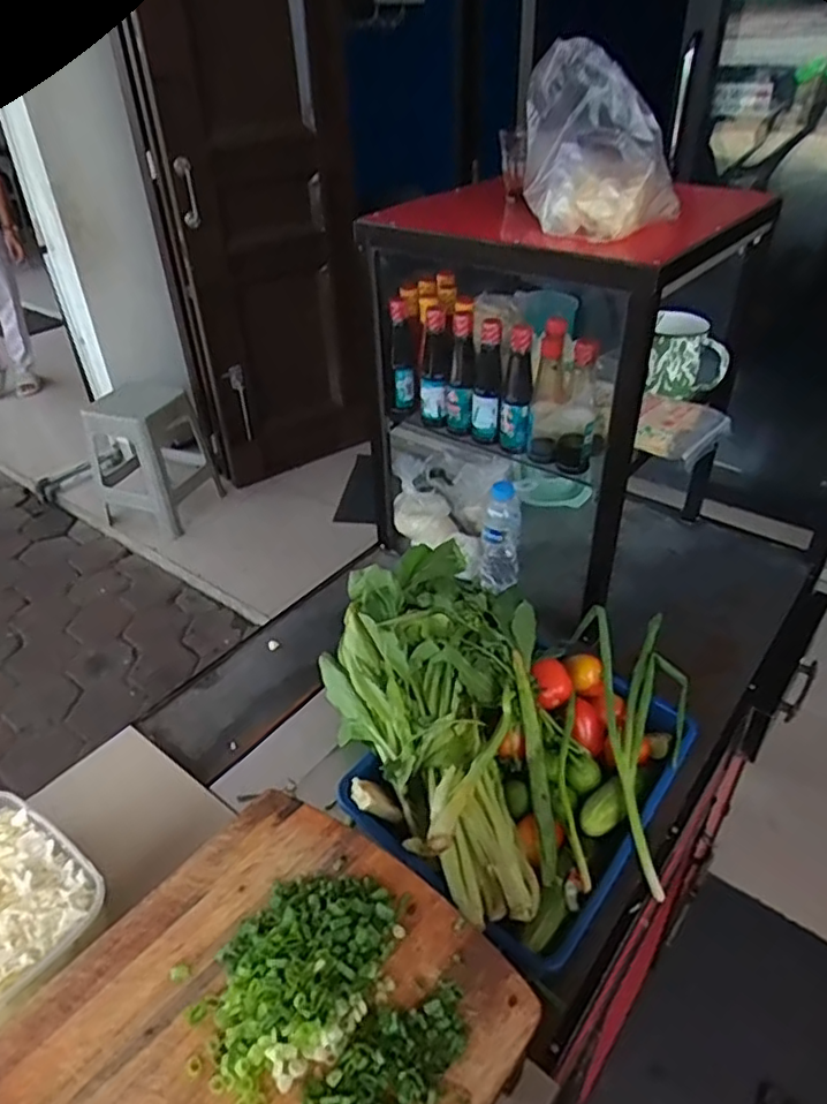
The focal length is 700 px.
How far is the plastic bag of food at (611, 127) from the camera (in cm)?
74.4
